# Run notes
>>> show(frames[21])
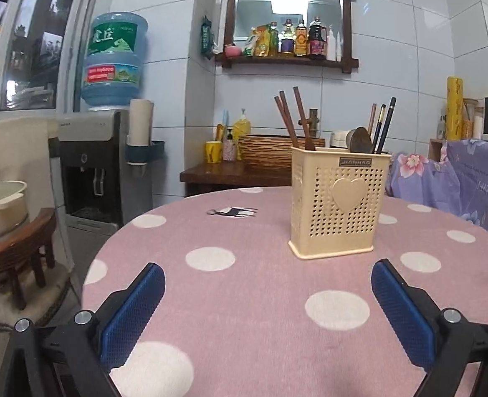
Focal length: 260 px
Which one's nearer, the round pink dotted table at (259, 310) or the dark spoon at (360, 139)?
It looks like the round pink dotted table is nearer.
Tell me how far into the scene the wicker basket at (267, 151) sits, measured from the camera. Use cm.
That's 96.9 centimeters.
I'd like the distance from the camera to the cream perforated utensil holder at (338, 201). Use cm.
Estimated at 33.4 centimeters.
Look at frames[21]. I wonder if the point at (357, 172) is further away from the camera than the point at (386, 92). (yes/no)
no
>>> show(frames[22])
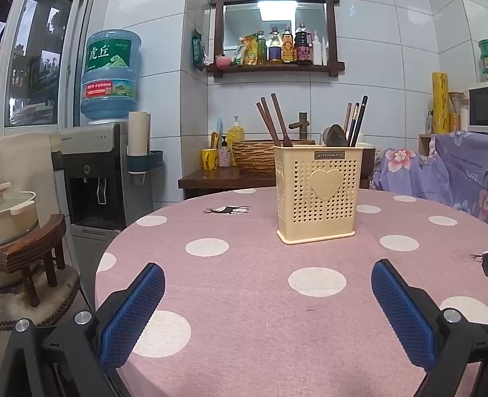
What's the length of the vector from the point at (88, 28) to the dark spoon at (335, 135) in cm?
Approximately 130.8 centimeters.
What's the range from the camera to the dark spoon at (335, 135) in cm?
Its depth is about 41.6 centimeters.
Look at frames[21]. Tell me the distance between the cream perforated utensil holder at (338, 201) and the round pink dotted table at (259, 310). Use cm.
I get 18.1 centimeters.
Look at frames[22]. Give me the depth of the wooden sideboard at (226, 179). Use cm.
It's roughly 103.1 centimeters from the lens.
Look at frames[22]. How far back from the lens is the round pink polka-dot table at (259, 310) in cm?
That's 24.7 centimeters.
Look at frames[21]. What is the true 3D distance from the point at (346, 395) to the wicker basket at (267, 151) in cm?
89.4 centimeters or so.
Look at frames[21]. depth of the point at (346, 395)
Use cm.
Approximately 13.8 centimeters.
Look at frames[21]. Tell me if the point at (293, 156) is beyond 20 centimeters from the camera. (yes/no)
yes
